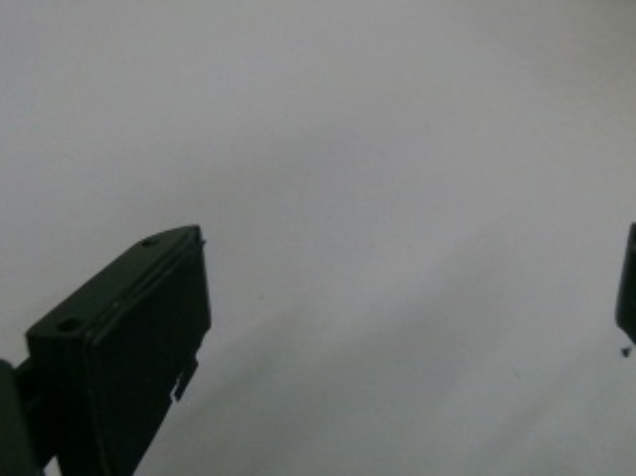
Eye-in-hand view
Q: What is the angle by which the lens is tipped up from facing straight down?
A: 32 degrees
